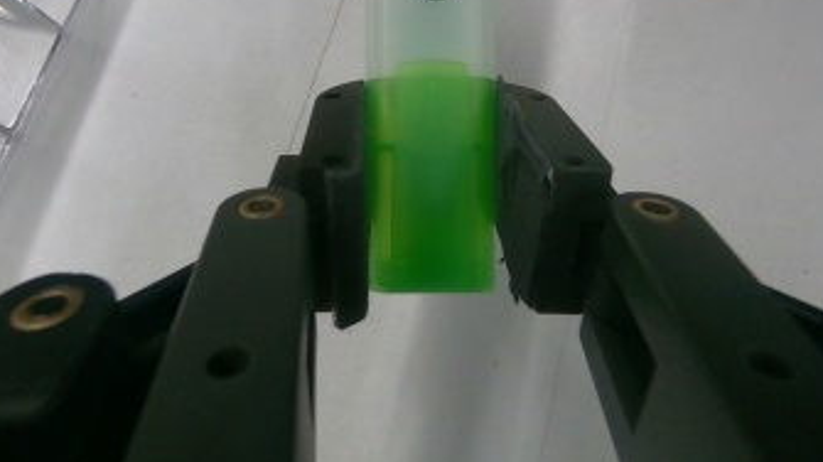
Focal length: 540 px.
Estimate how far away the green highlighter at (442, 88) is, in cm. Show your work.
Real size ≈ 2.1 cm
Endpoints: (367, 88), (492, 88)
Size in pixels = 492 − 367 = 125 px
Distance from the camera = focal length × real size / size in pixels = 540 × 2.1 / 125 = 9.1 cm
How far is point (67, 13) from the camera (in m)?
0.195
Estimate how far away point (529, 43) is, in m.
0.169
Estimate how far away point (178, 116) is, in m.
0.178
